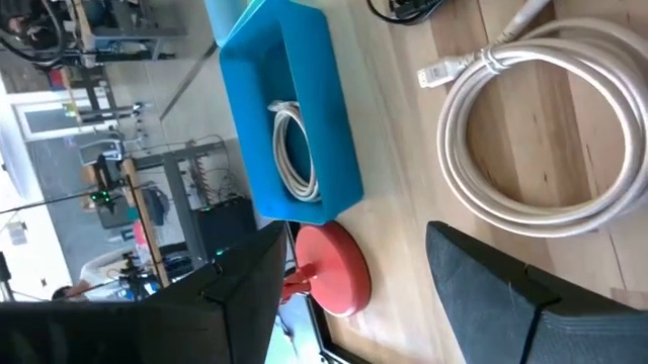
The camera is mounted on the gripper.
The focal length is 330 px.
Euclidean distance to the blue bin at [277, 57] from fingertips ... 42.3 centimeters
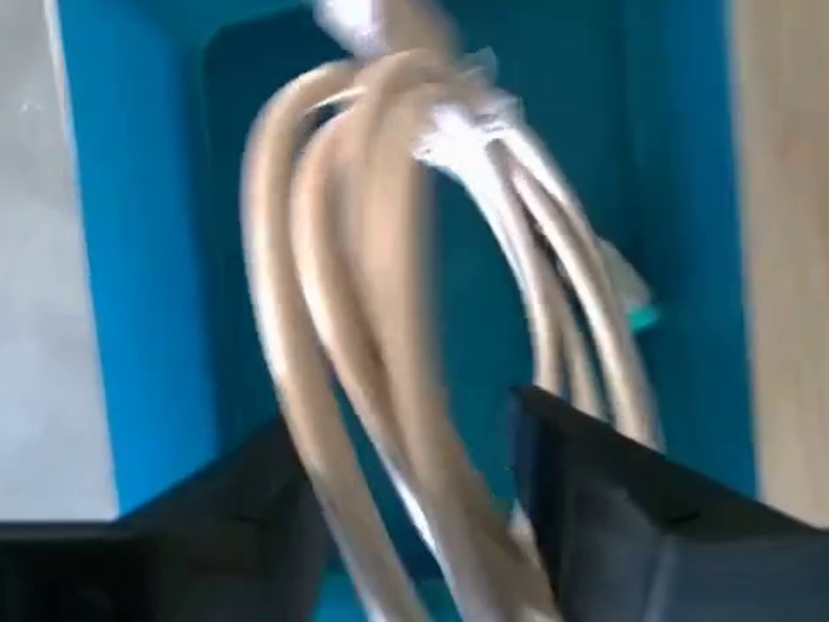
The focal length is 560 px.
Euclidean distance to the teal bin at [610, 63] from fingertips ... 14.9 centimeters
